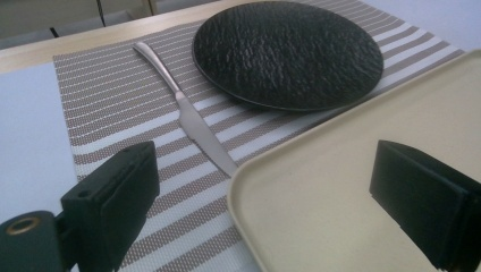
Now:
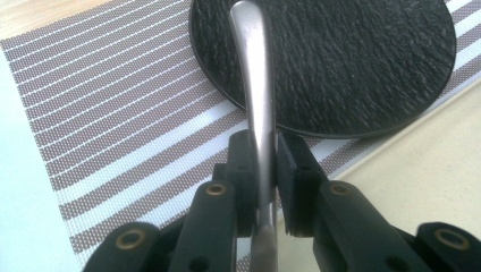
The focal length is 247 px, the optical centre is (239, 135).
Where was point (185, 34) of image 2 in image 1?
[188, 57]
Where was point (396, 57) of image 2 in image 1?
[342, 71]
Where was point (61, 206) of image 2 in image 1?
[75, 156]
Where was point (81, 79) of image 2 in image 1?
[106, 80]
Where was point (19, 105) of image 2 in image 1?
[57, 93]
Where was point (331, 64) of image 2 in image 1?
[295, 74]
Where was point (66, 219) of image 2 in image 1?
[77, 164]
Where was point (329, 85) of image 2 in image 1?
[292, 86]
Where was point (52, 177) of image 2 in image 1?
[72, 138]
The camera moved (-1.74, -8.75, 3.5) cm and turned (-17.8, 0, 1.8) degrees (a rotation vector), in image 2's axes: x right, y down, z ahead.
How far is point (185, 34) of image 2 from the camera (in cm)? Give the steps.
Same point in image 1: (188, 57)
Lens distortion: small
Without the rotation = (188, 57) rotated by (17.8, 0, -1.8) degrees = (175, -38)
Parallax in y = -38 - 34 = -72 px
Pixels from centre = -38 - 135 = -173 px
Depth = (focal length · move down - pixels from centre · move ahead) / parallax = (247 · (-8.75) - (-173) · 3.5) / (-72) = (-2161.25 - (-605.5)) / (-72) = -1555.75 / (-72) = 21.6 cm
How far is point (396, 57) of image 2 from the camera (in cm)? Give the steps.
Same point in image 1: (342, 71)
Lens distortion: small
Without the rotation = (342, 71) rotated by (17.8, 0, -1.8) degrees = (354, -25)
Parallax in y = -25 - 57 = -82 px
Pixels from centre = -25 - 135 = -160 px
Depth = (focal length · move down - pixels from centre · move ahead) / parallax = (247 · (-8.75) - (-160) · 3.5) / (-82) = (-2161.25 - (-560)) / (-82) = -1601.25 / (-82) = 19.5 cm
